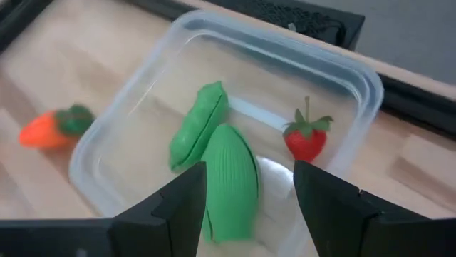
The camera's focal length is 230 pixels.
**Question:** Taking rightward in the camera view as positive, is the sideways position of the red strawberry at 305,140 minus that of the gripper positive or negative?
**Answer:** positive

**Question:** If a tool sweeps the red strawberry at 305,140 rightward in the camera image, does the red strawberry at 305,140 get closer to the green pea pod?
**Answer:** no

